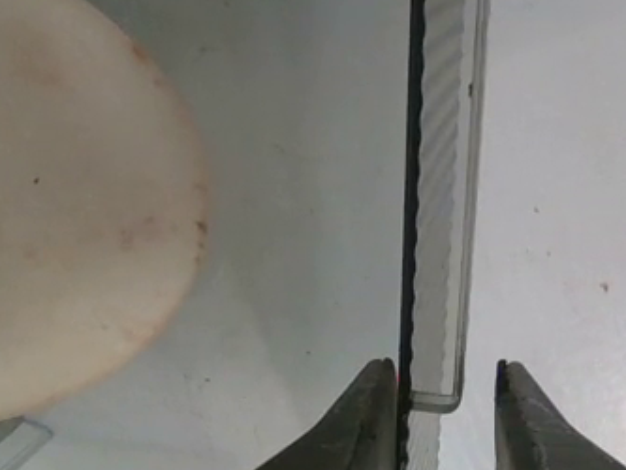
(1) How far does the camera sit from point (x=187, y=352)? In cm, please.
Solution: 26 cm.
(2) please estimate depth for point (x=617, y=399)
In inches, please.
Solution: 9 in.
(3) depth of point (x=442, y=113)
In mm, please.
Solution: 206 mm.
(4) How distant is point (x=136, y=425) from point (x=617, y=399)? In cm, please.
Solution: 16 cm.
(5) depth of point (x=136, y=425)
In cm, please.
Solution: 28 cm.
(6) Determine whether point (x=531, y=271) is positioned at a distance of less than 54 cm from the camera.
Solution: Yes.
